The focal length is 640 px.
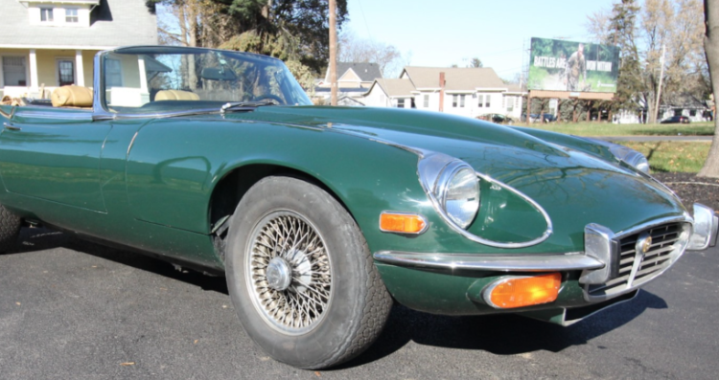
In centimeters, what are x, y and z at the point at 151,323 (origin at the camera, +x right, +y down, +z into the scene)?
(-102, 66, 313)

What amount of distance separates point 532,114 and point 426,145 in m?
63.7

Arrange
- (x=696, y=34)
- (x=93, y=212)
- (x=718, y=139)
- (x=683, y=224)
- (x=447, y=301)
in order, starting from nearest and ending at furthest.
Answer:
(x=447, y=301) < (x=683, y=224) < (x=93, y=212) < (x=718, y=139) < (x=696, y=34)

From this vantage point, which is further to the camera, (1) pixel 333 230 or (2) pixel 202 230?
(2) pixel 202 230

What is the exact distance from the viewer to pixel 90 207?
3368 millimetres

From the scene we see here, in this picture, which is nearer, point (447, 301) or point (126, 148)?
point (447, 301)

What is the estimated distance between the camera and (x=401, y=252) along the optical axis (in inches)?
90.5

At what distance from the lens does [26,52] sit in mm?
29754

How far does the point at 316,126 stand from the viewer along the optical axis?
2.82 m

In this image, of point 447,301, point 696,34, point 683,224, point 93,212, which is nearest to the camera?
point 447,301

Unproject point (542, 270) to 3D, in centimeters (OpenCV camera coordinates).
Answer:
(63, 28, 224)

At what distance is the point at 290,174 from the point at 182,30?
34.1m

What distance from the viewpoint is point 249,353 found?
278cm

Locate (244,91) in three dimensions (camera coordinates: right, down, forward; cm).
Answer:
(-69, -60, 386)

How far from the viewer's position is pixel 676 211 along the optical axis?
2833 millimetres

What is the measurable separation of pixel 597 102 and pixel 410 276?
61.4 m

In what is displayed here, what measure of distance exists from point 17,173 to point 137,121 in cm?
108

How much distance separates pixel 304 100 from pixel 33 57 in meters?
28.6

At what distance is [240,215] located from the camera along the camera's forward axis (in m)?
2.75

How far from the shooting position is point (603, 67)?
4493 centimetres

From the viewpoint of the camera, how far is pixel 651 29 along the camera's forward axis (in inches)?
2385

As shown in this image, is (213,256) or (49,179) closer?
(213,256)

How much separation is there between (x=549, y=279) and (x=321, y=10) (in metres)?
29.2
